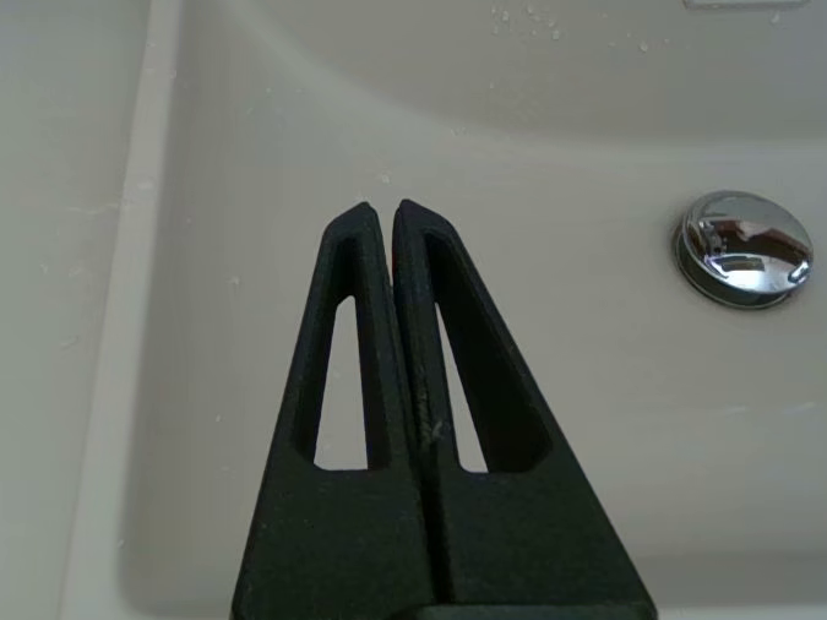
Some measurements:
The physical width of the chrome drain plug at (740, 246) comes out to seventy-one millimetres.
